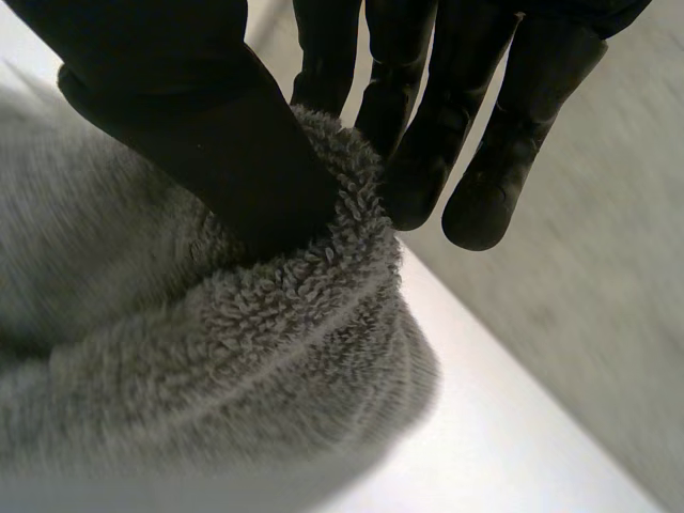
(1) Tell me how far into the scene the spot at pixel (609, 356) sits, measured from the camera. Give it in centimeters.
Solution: 54.2 cm.
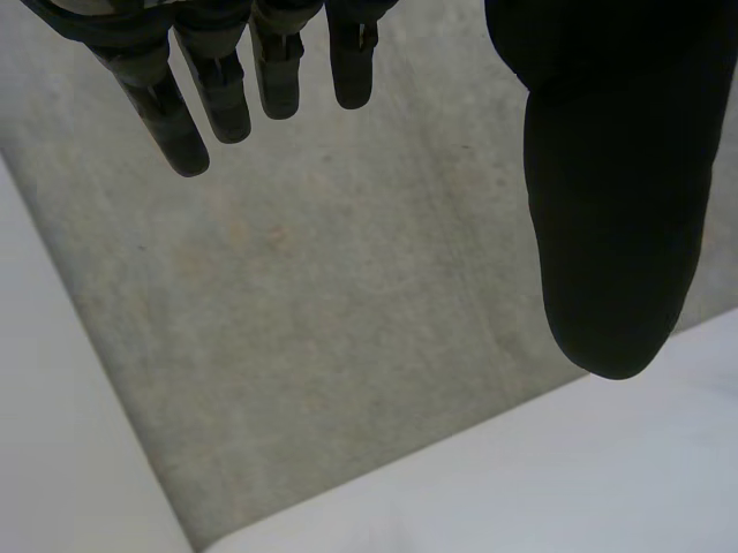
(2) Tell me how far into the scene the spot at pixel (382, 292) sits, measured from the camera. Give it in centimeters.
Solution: 71.6 cm.
